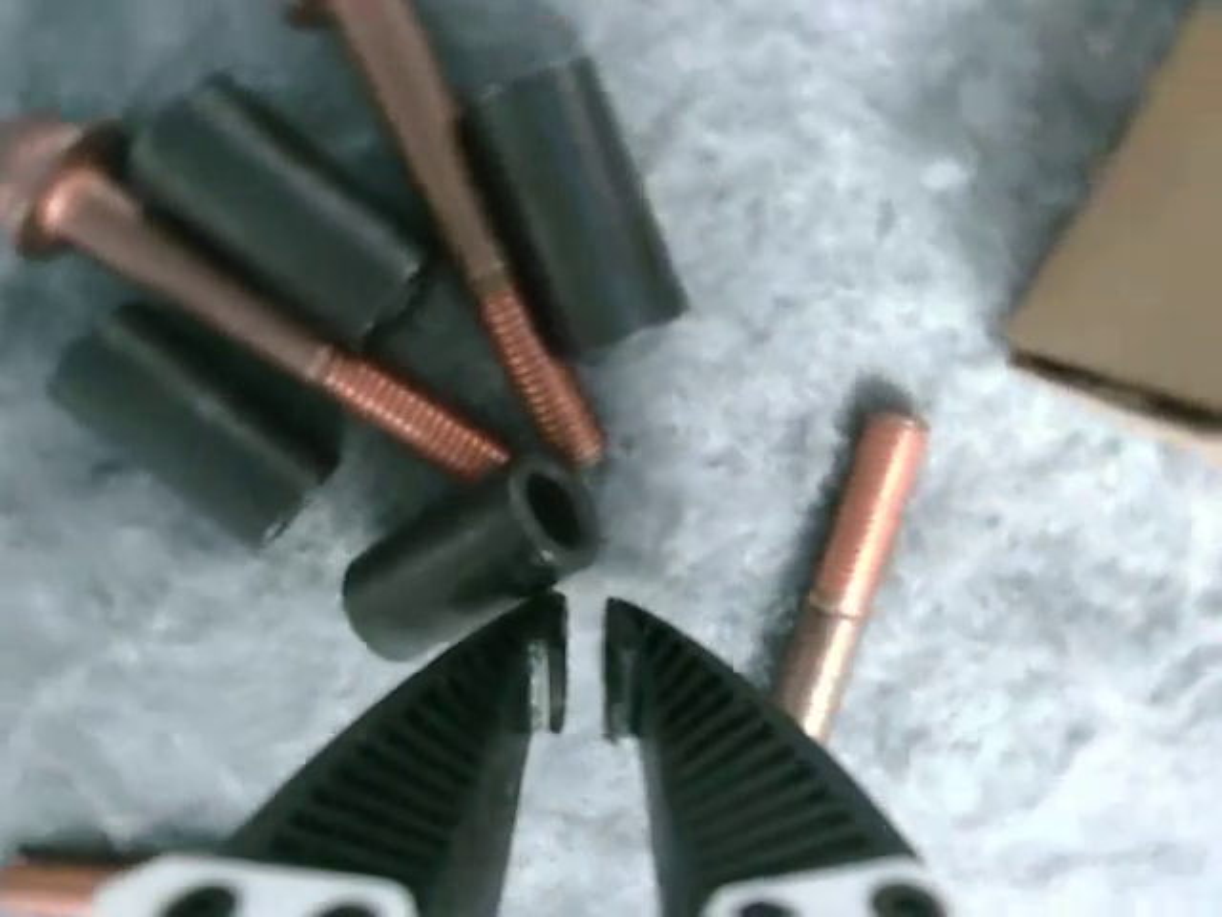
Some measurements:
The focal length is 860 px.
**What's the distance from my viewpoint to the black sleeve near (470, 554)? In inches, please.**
4.4 in.

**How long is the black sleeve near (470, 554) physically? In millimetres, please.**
37 mm.

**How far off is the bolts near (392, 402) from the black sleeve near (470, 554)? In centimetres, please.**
2.4 cm.

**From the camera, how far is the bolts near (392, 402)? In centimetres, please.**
11.7 cm.

